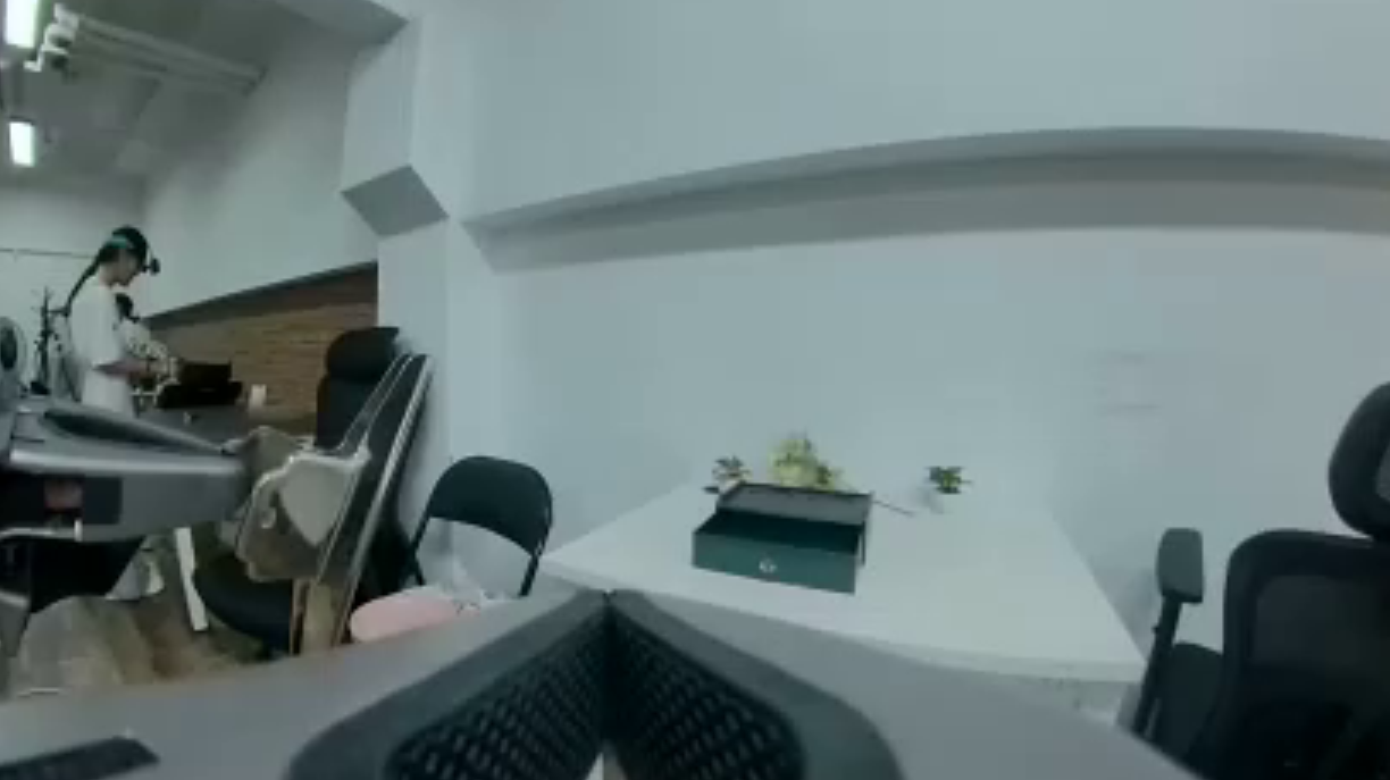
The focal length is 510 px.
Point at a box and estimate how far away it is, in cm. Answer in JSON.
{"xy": [826, 519], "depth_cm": 73.3}
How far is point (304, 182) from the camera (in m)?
2.204
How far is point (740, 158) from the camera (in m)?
1.042
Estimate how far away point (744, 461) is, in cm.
119.8
